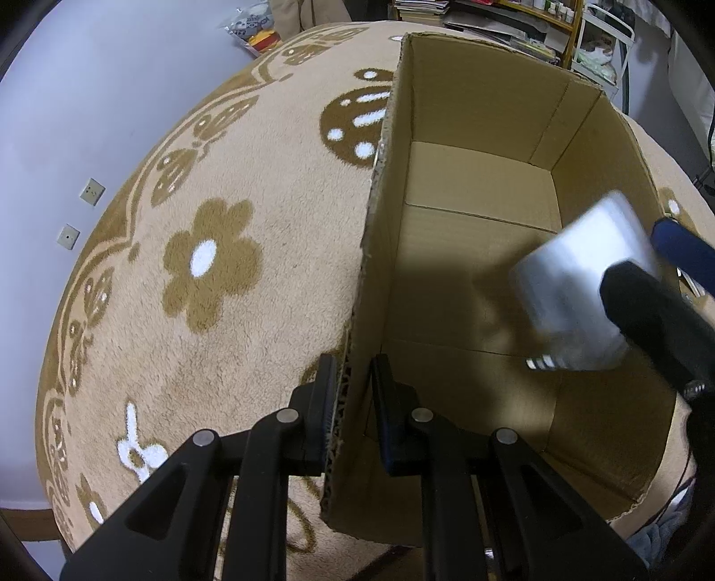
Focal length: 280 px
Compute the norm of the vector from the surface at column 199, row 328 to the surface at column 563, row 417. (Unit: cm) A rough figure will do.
About 28 centimetres.
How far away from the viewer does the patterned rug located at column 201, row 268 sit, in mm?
The camera is 213 millimetres from the patterned rug located at column 201, row 268.
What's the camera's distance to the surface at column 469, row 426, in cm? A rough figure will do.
It's about 15 centimetres away.
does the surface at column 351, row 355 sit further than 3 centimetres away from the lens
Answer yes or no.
yes
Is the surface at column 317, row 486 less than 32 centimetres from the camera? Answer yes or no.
yes
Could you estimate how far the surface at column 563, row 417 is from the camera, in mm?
Depth: 132 millimetres.
